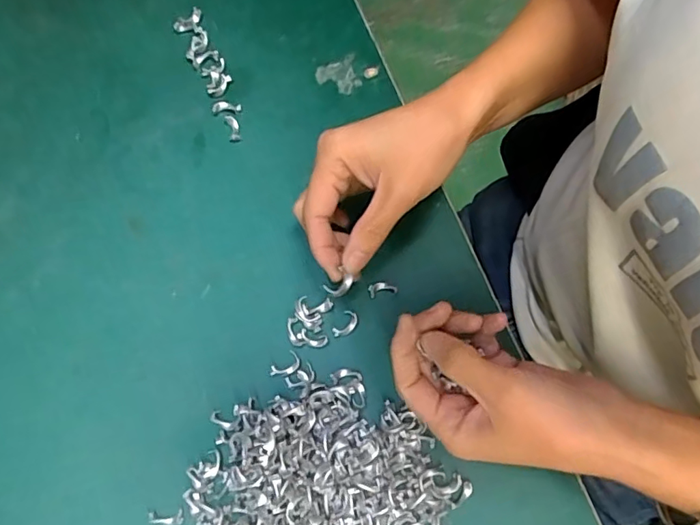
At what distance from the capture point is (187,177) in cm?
38.3

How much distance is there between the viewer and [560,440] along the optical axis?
22.6 cm

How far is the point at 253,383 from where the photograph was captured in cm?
32.8

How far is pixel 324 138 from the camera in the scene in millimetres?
289

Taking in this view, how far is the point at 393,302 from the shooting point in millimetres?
342

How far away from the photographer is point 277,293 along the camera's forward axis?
13.84 inches

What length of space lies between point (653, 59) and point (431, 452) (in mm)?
232

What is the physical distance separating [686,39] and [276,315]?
0.261 meters

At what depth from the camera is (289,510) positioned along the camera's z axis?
292mm

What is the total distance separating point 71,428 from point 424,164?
0.266 m

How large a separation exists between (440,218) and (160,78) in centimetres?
23.4

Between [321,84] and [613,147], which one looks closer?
[613,147]

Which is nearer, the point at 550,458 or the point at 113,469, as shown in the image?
the point at 550,458

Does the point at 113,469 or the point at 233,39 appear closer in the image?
the point at 113,469

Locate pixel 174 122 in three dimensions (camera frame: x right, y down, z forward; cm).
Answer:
(-12.6, -10.1, 39.4)

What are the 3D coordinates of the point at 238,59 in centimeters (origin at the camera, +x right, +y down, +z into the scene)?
(-8.3, -15.3, 41.1)

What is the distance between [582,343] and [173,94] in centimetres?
34.8

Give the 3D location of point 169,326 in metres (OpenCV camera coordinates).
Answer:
(-0.118, 0.043, 0.350)

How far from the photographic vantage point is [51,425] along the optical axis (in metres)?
0.328

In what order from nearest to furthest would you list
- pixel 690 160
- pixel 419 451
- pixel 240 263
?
pixel 690 160 → pixel 419 451 → pixel 240 263

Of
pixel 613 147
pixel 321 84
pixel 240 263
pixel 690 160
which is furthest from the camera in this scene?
pixel 321 84

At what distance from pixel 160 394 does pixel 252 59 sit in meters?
0.255

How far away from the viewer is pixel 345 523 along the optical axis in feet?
0.947
